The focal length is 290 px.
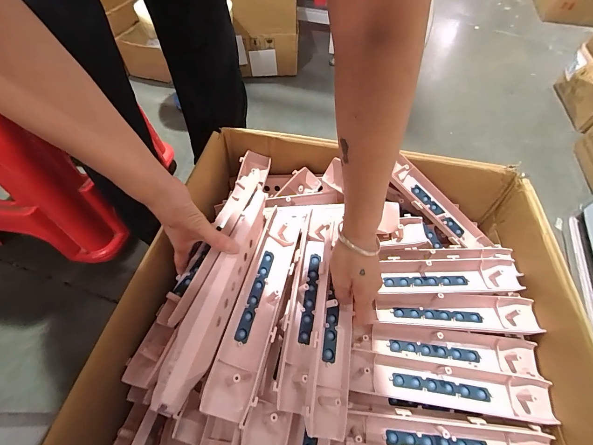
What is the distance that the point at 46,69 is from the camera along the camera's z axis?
236 mm

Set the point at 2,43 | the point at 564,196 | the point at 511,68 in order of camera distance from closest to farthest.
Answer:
1. the point at 2,43
2. the point at 564,196
3. the point at 511,68

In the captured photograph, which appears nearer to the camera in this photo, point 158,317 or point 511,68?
point 158,317

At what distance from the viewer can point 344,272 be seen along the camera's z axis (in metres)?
0.34

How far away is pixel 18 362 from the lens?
55.5 centimetres

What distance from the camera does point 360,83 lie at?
0.26m

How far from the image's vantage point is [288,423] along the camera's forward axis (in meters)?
0.34

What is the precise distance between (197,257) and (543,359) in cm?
51.5

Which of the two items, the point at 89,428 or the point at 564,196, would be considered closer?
the point at 89,428

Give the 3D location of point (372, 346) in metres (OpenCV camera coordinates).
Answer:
(0.114, 0.185, 0.429)

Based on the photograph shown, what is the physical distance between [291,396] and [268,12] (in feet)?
3.84

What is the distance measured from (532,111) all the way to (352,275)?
1.28m

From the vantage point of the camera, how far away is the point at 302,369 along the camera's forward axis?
354mm

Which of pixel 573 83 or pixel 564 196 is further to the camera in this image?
pixel 573 83

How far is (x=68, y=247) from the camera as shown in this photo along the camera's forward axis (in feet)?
2.04

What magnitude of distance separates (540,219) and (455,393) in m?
0.29

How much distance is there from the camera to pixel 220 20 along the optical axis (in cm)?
46.0

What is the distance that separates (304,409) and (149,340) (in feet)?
0.72

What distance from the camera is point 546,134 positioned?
1.04 metres

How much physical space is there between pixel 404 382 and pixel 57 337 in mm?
679

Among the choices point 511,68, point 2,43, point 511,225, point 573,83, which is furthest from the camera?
point 511,68

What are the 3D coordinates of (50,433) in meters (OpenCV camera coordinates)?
(-0.236, 0.202, 0.275)

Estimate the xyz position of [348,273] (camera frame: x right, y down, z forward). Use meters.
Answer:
(0.061, 0.060, 0.338)
